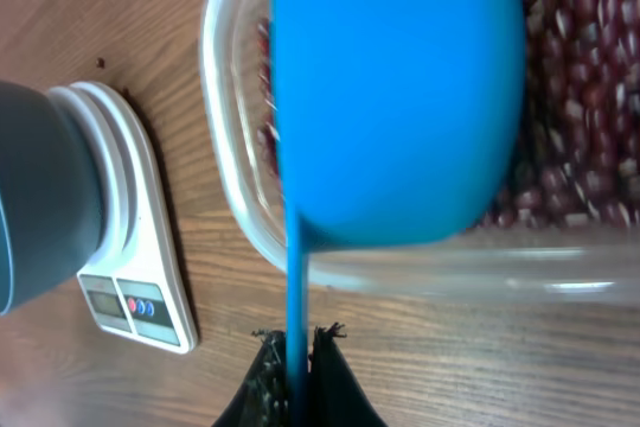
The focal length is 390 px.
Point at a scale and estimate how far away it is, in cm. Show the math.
Position in the image: (130, 282)
Opposite edges: (84, 82), (146, 343)
Apparent size = sqrt((146 - 84)^2 + (343 - 82)^2) = 268 px
Physical size ≈ 21.6 cm
Distance from the camera = focal length * physical size / apparent size = 390 * 21.6 / 268 = 31.4 cm
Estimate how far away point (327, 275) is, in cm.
12.2
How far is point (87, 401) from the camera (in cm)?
49.3
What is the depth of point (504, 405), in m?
0.171
